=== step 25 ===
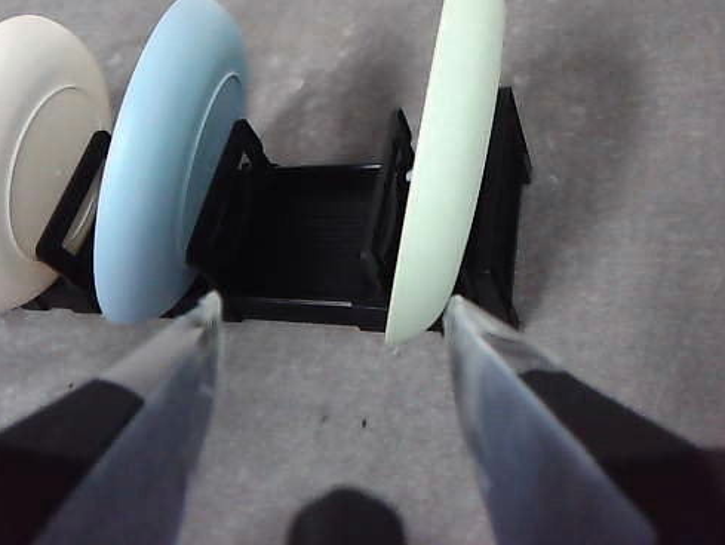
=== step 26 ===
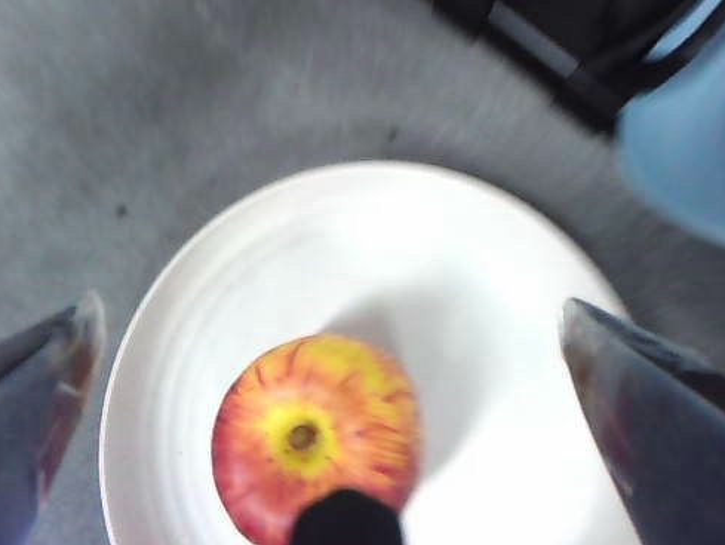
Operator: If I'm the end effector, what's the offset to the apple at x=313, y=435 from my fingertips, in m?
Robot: 0.007 meters left, 0.068 meters down and 0.043 meters forward in the hand's frame.
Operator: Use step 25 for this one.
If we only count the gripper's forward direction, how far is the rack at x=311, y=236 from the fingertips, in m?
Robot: 0.295 meters along the approach axis.
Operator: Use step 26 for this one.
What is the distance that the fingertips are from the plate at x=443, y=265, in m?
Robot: Around 0.135 meters to the plate at x=443, y=265.
